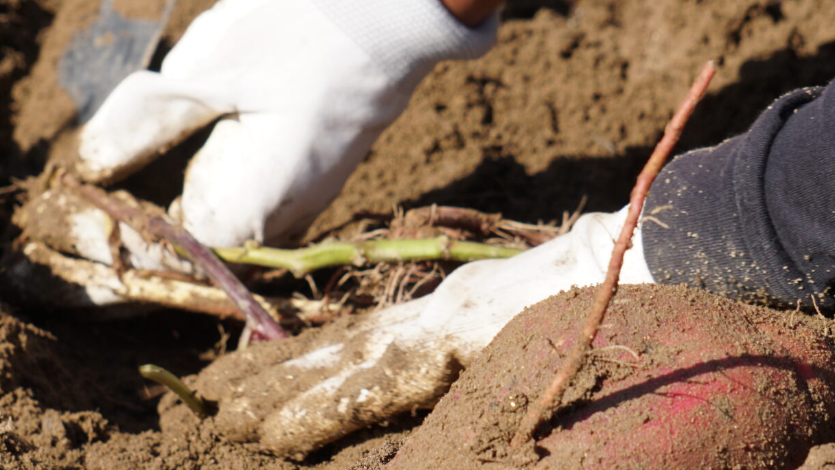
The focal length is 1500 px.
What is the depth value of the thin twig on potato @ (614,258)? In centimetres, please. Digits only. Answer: 43.3
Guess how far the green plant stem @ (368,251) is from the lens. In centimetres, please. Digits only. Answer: 62.8
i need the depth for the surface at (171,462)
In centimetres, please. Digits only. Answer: 57.2
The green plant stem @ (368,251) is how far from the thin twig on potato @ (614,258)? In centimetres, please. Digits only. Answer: 21.1
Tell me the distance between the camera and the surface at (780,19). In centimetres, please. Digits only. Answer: 80.9
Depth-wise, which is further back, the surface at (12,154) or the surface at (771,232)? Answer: surface at (12,154)
